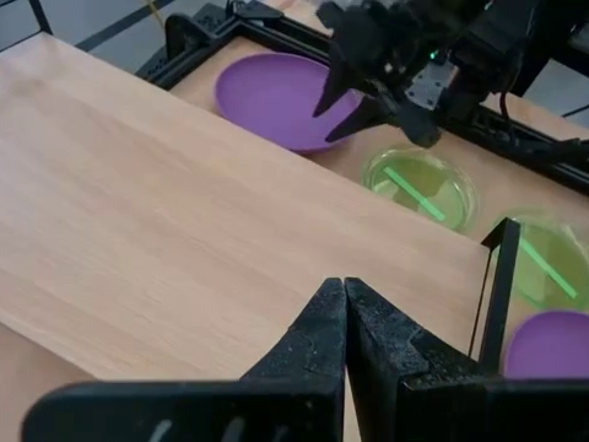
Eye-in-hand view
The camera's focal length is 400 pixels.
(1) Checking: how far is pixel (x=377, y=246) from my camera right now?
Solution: around 27.1cm
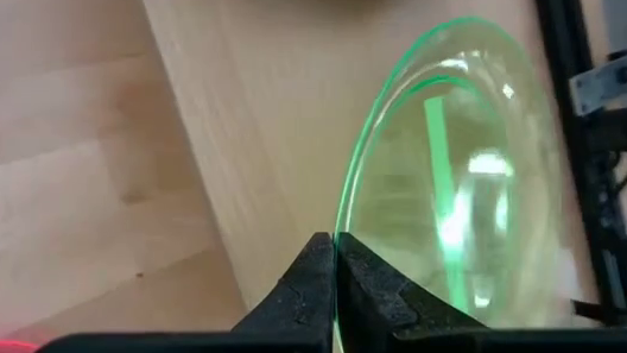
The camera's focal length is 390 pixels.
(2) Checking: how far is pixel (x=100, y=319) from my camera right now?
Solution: around 23.2cm
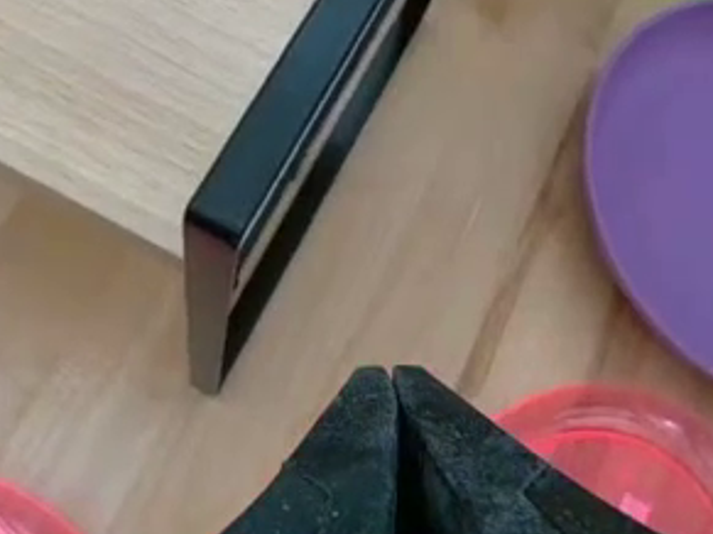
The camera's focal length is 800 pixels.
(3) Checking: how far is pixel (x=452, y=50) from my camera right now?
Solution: around 36.4cm
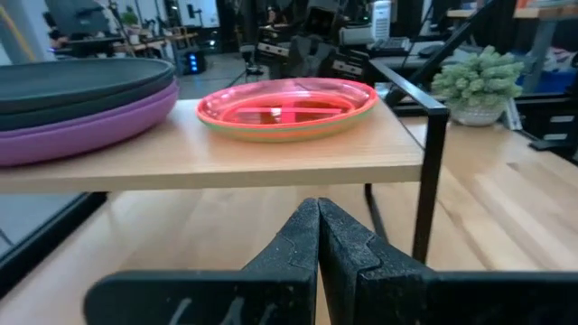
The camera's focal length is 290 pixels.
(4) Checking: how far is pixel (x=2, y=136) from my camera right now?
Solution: around 17.7cm
